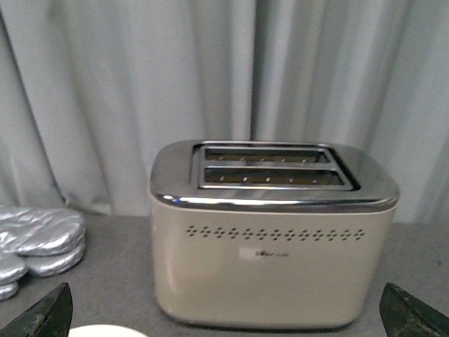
the toaster left-right relation to gripper:
right
the toaster forward distance from tips along the gripper's pointing direction:
21.6 centimeters
